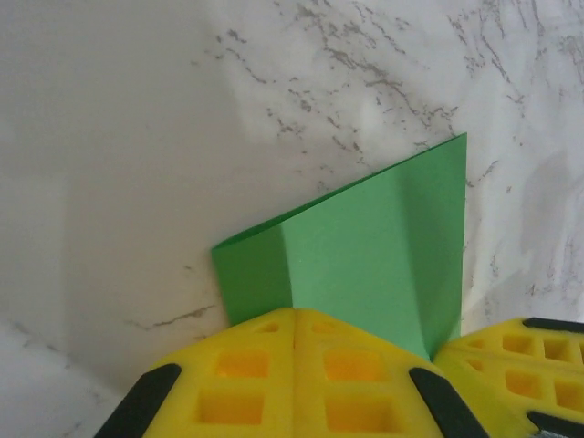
In camera coordinates, the spot at (484, 319) has a depth of 0.172 meters.
In this image, the depth of the spot at (182, 349) is roughly 0.070 meters.
The nearer to the camera, of the spot at (276, 128) and the spot at (546, 130), is the spot at (276, 128).
In camera coordinates, the spot at (475, 144) has a depth of 0.129 meters.
